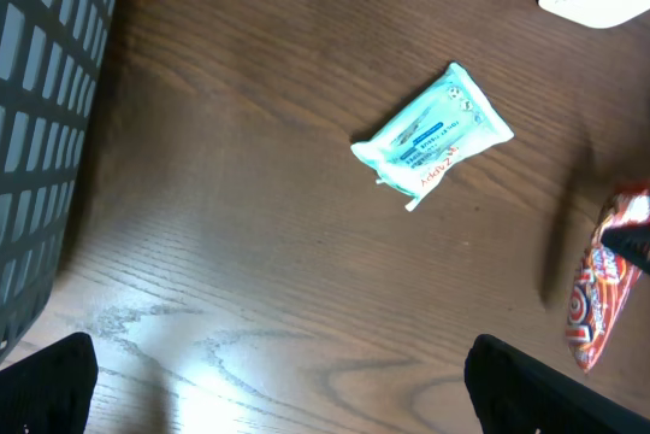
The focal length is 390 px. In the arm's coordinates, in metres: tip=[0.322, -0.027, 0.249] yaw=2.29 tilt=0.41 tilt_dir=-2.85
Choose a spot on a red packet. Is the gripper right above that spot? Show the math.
Red packet: pixel (608, 275)
Spot straight below the gripper: (225, 230)
Offset right in the picture ~ 0.343 m
Offset up in the picture ~ -0.037 m
Picture right, in the arm's axes = (cos(yaw), sin(yaw)) = (cos(2.29), sin(2.29)) = (-0.659, 0.752)
Picture up, in the arm's axes = (-sin(yaw), cos(yaw)) = (-0.752, -0.659)
Move = offset right * picture right + offset up * picture up = 0.343 * (-0.659, 0.752) + (-0.037) * (-0.752, -0.659) = (-0.198, 0.282) m
New position = tip + move = (0.322, -0.027) + (-0.198, 0.282) = (0.124, 0.255) m
Distance to move = sqrt((-0.198)**2 + 0.282**2) = 0.345 m
Lined up (within 0.02 m)? 0.345 >= 0.02, so no
